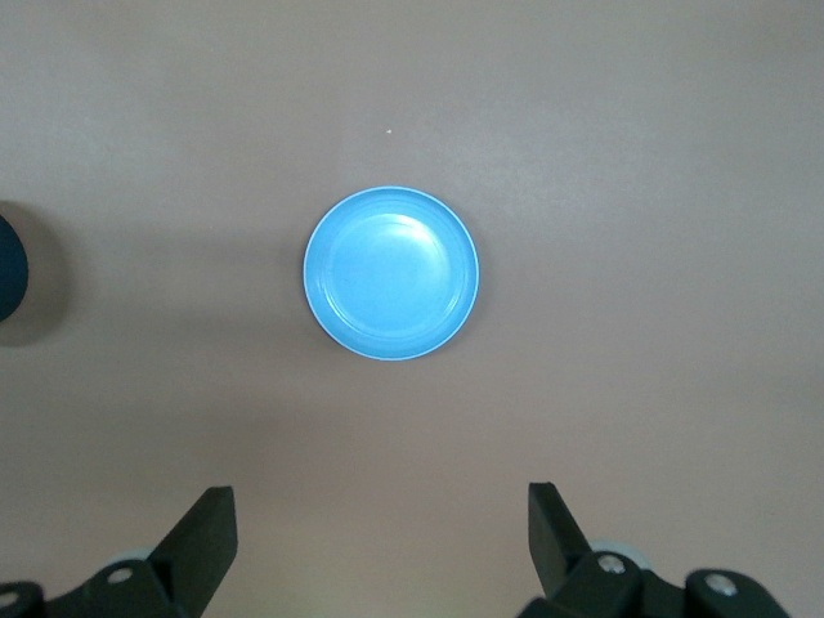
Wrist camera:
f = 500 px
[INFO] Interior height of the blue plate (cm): 1.3
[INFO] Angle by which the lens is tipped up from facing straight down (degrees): 12
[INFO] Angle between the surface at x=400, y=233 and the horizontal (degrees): 1
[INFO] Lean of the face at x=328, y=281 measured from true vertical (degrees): 69
